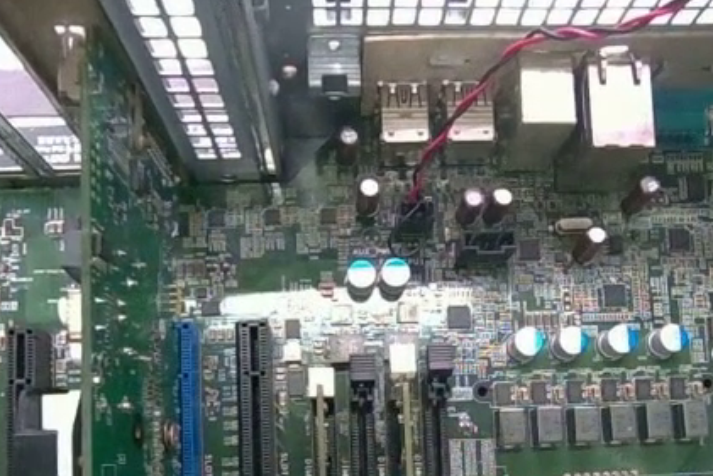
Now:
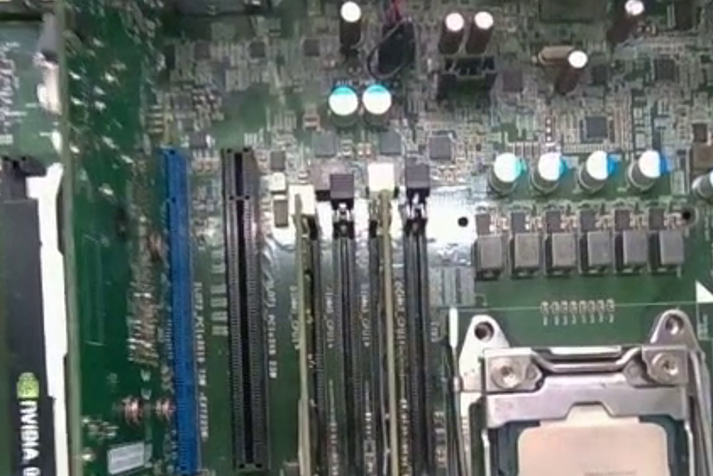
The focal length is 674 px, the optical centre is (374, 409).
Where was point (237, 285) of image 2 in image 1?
[251, 463]
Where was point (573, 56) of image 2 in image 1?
[592, 232]
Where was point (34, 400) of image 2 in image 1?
out of view
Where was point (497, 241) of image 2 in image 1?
[519, 413]
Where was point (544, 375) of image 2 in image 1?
out of view
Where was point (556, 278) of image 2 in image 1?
[578, 449]
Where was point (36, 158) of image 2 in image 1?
[42, 328]
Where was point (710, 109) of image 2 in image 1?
out of view
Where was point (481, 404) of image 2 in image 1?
out of view
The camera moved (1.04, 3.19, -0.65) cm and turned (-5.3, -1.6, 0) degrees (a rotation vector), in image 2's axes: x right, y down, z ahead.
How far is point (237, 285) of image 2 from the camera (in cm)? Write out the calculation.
In image 1: (251, 463)
Lens distortion: small
With the camera's turn undone = (251, 463) rotated by (5.3, 1.6, 0) degrees = (271, 400)
Shift in y = 400 − 285 = 115 px
Pixels from centre = 400 − 409 = -9 px
Depth = (focal length × move down − pixels from centre × move ahead) / shift = (674 × 3.19 − (-9) × (-0.65)) / 115 = (2150.06 − 5.85) / 115 = 2144.21 / 115 = 18.6 cm
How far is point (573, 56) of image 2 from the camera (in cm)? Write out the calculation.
In image 1: (592, 232)
Lens distortion: small
With the camera's turn undone = (592, 232) rotated by (5.3, 1.6, 0) degrees = (620, 161)
Shift in y = 161 − 56 = 105 px
Pixels from centre = 161 − 409 = -248 px
Depth = (focal length × move down − pixels from centre × move ahead) / shift = (674 × 3.19 − (-248) × (-0.65)) / 105 = (2150.06 − 161.2) / 105 = 1988.86 / 105 = 18.9 cm
